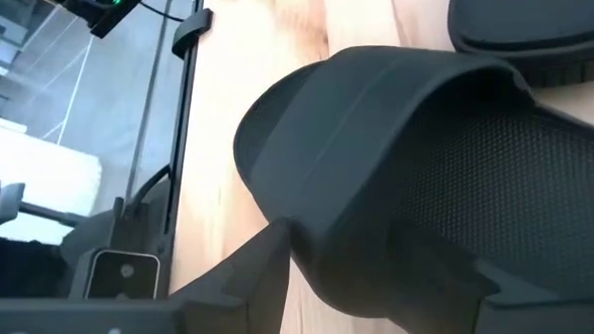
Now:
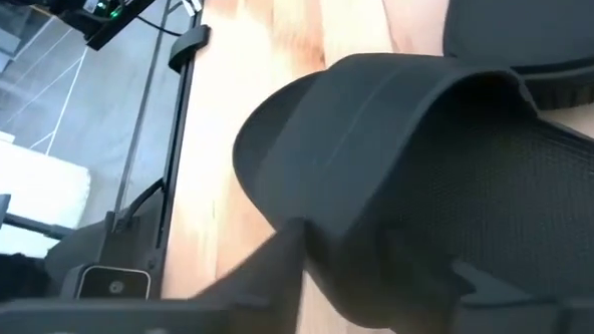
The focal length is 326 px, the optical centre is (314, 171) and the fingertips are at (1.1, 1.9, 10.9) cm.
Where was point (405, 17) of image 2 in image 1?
out of view
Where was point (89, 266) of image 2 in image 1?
[100, 250]
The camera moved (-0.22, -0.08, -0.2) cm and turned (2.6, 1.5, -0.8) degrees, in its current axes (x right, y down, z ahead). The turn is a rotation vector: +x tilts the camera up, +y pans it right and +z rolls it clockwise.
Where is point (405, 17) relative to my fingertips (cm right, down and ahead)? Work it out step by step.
In image 1: out of view, so can't triangulate
Depth by eye ≈ 18.6 cm
Right of the camera = (x - centre x) × depth / focal length = (405 - 314) × 18.6 / 326 = 5.2 cm
Down from the camera = (y - centre y) × depth / focal length = (17 - 171) × 18.6 / 326 = -8.8 cm
Offset = (right, down, depth) - fingertips = (5.2, -8.8, 18.6) - (1.1, 1.9, 10.9) = (4.1, -10.7, 7.7) cm
Between the fingers? no
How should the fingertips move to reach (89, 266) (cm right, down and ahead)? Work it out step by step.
In image 1: (100, 250)
Lens distortion: small
Corrected for the turn = (100, 250) rotated by (-2.6, -1.5, 0.8) degrees = (84, 264)
Parallax in x = 84 - 89 = -5 px, too small to triangulate
Depth by eye ≈ 21.7 cm
Right of the camera = (x - centre x) × depth / focal length = (89 - 314) × 21.7 / 326 = -15.0 cm
Down from the camera = (y - centre y) × depth / focal length = (266 - 171) × 21.7 / 326 = 6.3 cm
Offset = (right, down, depth) - fingertips = (-15.0, 6.3, 21.7) - (1.1, 1.9, 10.9) = (-16.1, 4.4, 10.8) cm
Between the fingers? no
